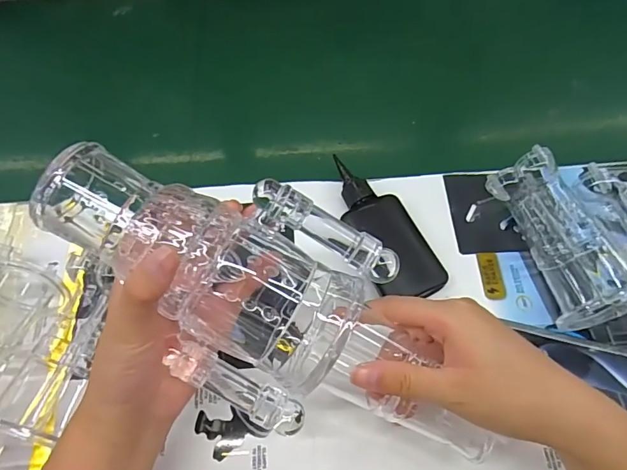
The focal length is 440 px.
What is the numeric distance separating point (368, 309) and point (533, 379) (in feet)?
0.32

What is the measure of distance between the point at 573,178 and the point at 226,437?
33.5 cm

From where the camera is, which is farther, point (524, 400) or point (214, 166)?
point (214, 166)

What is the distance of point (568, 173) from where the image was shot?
35.6 centimetres

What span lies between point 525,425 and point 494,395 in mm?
20

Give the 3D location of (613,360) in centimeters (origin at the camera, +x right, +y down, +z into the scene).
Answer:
(22.8, 9.5, 33.5)

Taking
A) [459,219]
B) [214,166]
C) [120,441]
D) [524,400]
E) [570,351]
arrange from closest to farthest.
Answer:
[524,400] < [120,441] < [570,351] < [459,219] < [214,166]

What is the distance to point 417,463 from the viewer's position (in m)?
0.30

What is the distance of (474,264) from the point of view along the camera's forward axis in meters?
0.37

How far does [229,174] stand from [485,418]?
0.72 m

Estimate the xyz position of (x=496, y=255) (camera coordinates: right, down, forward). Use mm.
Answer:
(153, 17, 370)

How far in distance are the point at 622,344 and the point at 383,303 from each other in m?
0.21

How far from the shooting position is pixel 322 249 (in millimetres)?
269

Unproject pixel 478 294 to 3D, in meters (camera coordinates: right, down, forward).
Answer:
(0.133, 0.048, 0.355)

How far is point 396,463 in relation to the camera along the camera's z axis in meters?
0.30

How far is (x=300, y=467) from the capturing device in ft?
1.01

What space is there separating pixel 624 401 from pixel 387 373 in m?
0.21

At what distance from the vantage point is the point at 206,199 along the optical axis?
0.827 feet

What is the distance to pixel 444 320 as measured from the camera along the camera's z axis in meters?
0.26

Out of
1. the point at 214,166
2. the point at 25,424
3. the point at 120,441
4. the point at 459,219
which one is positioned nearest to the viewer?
the point at 120,441

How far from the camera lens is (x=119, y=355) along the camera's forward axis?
229 mm

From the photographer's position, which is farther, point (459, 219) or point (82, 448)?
point (459, 219)

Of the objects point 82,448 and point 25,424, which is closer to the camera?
point 82,448
